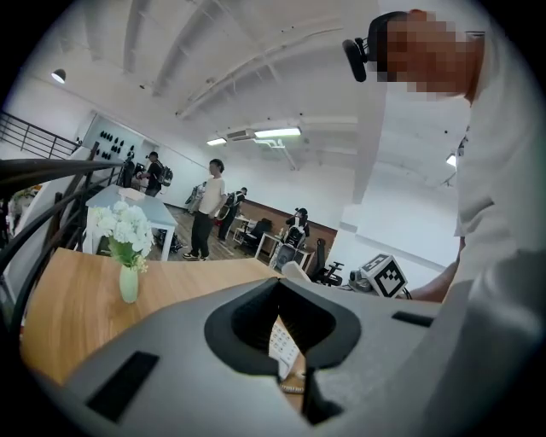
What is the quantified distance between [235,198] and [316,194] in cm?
221.1

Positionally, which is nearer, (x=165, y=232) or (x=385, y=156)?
(x=165, y=232)

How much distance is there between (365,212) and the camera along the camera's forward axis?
268.7cm

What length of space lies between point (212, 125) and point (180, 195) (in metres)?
3.024

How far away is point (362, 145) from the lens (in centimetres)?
107.3

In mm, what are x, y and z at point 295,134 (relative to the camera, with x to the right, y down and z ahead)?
(406, -1659, 2335)

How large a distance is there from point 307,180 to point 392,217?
7.848 ft

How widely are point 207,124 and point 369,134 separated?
5.028 meters

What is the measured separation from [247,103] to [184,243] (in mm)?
3441

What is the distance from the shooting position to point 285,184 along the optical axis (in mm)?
3912

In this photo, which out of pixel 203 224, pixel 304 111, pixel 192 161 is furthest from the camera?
pixel 192 161

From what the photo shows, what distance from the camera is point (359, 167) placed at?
1.438m

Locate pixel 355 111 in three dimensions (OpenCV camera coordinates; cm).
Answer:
(143.8, -189.5, 171.3)

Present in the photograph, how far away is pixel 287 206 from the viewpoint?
3.769m

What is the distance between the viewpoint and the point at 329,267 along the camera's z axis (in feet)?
9.122

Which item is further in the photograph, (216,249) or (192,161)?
(192,161)

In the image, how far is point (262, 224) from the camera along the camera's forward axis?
3.811 metres

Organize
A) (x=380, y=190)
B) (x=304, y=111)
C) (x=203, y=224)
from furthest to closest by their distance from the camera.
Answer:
(x=380, y=190)
(x=304, y=111)
(x=203, y=224)

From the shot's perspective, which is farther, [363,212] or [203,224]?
[363,212]

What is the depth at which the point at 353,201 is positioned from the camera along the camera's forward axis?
102.47 inches

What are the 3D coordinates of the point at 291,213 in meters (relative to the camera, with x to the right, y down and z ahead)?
(0.457, -0.071, 3.680)

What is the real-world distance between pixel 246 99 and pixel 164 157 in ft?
12.543

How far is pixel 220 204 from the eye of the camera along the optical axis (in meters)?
1.905
